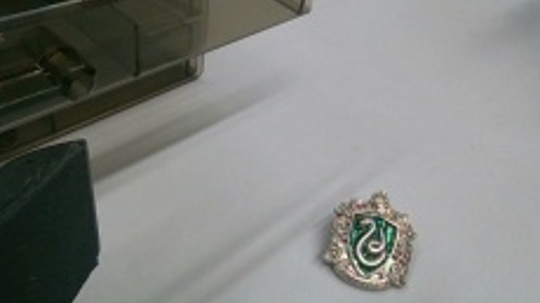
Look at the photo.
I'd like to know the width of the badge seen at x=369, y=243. 1.4 inches
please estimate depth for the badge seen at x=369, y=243 7.8 inches
